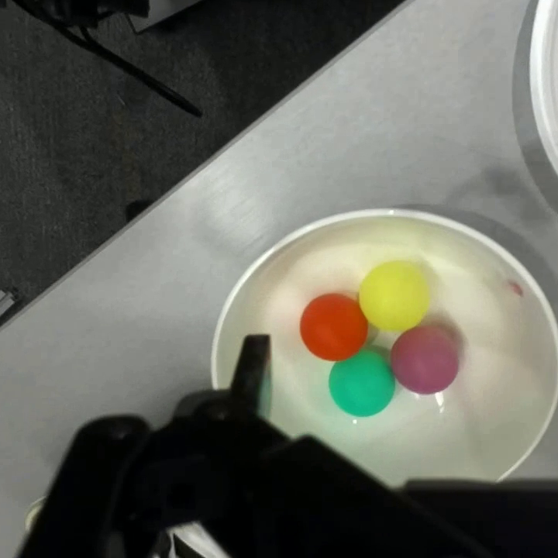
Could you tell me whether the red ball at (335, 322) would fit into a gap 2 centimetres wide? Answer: Nope.
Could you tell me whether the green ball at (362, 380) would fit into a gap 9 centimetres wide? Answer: Yep.
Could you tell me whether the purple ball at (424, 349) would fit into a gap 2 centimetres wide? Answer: Nope.
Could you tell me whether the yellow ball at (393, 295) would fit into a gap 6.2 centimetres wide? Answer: Yep.
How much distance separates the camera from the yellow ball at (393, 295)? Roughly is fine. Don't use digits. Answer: Thirty-one centimetres.
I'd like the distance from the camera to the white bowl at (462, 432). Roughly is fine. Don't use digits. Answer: Thirty-three centimetres.
